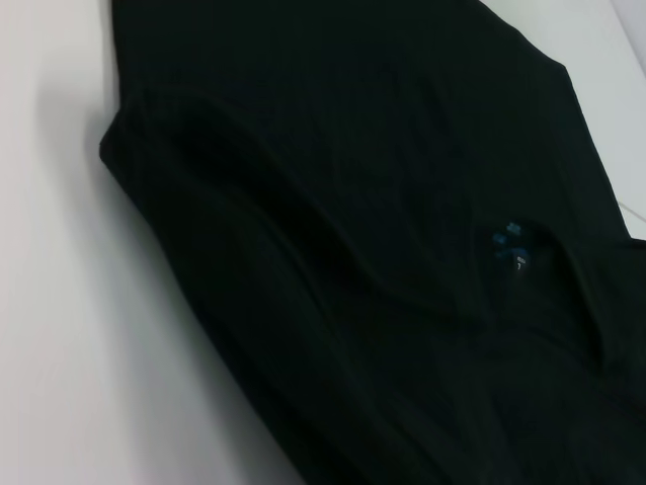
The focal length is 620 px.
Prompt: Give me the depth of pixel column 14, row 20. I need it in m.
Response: 0.209 metres.

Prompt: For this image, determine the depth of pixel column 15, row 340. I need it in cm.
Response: 16.6 centimetres.

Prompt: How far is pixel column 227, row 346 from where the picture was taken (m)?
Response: 0.211 metres.

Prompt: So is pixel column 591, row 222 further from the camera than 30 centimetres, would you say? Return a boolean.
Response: True

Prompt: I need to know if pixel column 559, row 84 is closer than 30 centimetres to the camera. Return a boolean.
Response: False

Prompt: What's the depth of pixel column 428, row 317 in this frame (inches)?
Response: 11.5 inches.

